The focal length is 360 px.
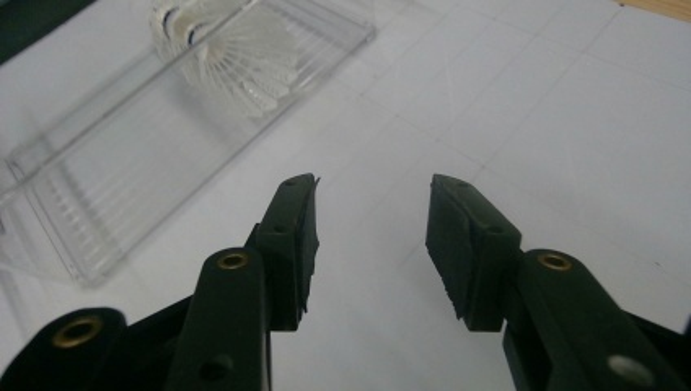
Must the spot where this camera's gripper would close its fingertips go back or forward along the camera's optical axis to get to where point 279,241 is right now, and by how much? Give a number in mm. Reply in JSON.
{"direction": "back", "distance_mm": 38}

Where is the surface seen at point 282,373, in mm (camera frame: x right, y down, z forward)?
(-29, 83, 163)

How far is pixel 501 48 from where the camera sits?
0.749 feet

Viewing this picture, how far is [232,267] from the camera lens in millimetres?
70

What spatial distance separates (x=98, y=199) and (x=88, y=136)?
0.201 feet

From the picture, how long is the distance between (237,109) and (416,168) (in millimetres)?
130

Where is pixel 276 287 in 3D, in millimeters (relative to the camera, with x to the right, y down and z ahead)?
(-15, 20, 76)

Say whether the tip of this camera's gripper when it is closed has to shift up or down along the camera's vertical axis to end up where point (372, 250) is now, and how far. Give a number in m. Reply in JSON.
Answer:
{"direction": "down", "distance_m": 0.022}

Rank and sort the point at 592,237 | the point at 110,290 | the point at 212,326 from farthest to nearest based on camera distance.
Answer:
the point at 110,290
the point at 592,237
the point at 212,326

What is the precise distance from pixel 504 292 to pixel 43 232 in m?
0.277

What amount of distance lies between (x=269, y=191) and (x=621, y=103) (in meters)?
0.204

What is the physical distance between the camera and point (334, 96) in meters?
0.235

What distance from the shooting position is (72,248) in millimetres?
216

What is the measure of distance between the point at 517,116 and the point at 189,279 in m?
0.206

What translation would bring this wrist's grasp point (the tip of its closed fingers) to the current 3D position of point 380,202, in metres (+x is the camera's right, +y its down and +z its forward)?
(0.011, -0.002, 0.081)

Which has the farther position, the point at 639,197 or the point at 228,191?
the point at 228,191

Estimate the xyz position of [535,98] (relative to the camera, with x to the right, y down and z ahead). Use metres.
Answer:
(0.111, -0.056, 0.206)

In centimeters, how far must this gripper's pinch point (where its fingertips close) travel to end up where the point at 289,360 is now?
9.5

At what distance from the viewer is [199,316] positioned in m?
0.057

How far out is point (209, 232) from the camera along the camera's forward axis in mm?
205

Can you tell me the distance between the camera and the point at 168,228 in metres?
0.211

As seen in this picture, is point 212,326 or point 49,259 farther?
point 49,259

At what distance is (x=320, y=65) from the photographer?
248 mm

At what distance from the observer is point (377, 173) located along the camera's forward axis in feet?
0.664

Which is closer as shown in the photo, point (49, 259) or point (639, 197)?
point (639, 197)

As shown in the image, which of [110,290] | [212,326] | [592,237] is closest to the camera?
[212,326]

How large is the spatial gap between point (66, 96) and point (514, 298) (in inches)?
14.04
